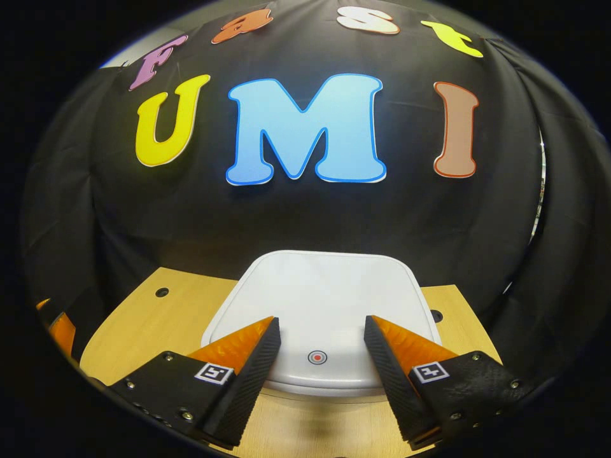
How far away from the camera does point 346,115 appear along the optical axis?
345mm

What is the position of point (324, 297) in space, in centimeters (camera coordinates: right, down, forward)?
(1.8, 7.8, 19.5)

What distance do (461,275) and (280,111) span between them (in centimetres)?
73.9

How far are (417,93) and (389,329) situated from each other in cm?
50.5

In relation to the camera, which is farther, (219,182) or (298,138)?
(219,182)

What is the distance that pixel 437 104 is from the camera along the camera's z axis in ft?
1.009

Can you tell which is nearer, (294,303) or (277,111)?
(294,303)

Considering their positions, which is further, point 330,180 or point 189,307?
point 189,307

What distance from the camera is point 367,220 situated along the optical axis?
0.453 meters

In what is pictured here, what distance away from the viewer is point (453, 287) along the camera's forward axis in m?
0.532

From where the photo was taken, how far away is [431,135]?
34.6 centimetres

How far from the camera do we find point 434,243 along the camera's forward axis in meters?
0.481

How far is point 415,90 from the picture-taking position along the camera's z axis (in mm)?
305

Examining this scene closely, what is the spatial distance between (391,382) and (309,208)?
0.410m

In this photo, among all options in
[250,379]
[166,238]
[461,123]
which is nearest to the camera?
[250,379]

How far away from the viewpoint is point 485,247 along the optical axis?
0.446m

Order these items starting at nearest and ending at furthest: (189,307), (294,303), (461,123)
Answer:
(294,303)
(461,123)
(189,307)

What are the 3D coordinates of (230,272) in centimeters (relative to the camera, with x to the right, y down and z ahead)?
(-23.8, 15.2, 59.9)

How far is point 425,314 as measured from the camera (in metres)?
0.155

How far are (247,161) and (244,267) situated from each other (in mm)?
339

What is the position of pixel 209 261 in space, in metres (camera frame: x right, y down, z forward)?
(-0.306, 0.114, 0.590)

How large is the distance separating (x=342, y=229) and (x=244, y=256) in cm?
27.8

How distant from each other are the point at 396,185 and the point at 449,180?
0.476 feet
